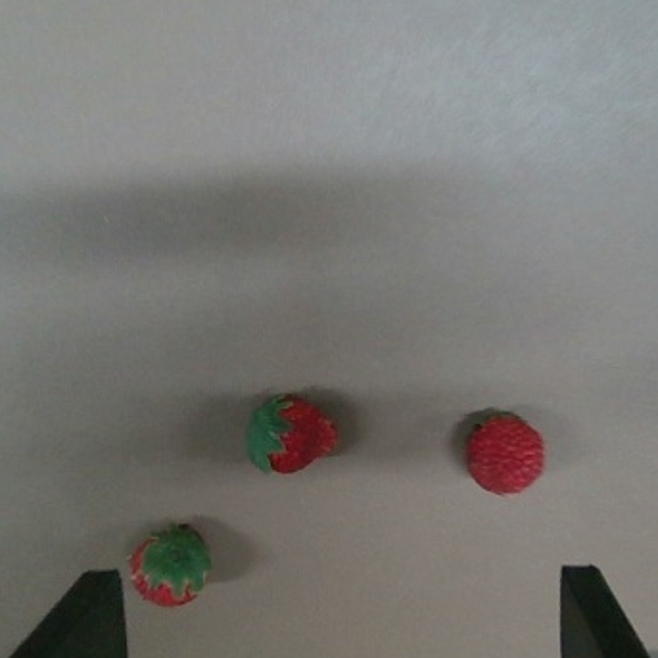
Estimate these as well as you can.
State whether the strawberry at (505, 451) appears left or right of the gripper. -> Right.
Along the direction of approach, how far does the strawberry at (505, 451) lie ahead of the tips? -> 13 centimeters.
